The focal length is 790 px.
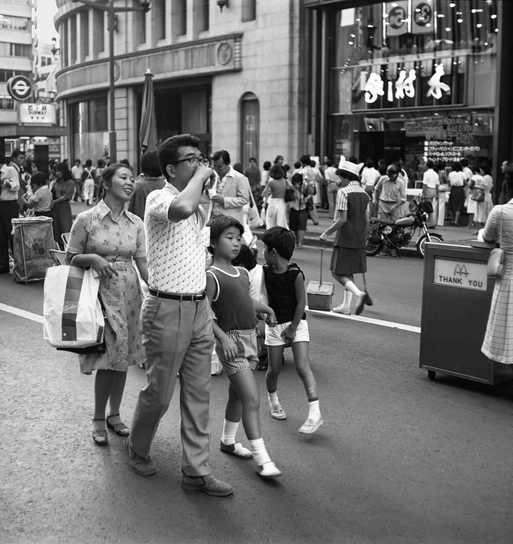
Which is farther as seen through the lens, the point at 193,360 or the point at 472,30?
the point at 472,30

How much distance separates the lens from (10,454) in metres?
4.80

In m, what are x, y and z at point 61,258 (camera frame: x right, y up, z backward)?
(-1.44, 0.10, -5.86)

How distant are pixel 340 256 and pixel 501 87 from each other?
1373 centimetres

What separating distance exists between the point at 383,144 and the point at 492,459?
2027 cm

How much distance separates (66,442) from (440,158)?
18.9 m

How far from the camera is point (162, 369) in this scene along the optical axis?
4.09m

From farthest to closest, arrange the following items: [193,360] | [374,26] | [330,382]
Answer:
1. [374,26]
2. [330,382]
3. [193,360]

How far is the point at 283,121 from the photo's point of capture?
26250mm

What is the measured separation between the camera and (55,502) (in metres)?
4.11

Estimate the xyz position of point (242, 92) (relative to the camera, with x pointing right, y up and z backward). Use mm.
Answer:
(-510, 6315, -27906)

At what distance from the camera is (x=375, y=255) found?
51.0 ft

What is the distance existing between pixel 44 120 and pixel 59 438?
107 ft

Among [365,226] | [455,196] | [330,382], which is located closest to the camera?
[330,382]

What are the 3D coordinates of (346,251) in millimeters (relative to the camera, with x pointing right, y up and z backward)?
(1047, 238, -9164)

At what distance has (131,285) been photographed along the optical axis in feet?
16.2

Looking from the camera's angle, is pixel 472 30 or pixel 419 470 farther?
pixel 472 30

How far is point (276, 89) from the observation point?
26438 millimetres

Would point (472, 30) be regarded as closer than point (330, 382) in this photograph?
No

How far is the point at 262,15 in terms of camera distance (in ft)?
87.7

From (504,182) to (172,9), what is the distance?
23047mm

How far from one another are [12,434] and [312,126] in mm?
21905

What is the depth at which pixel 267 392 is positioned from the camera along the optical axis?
6152mm
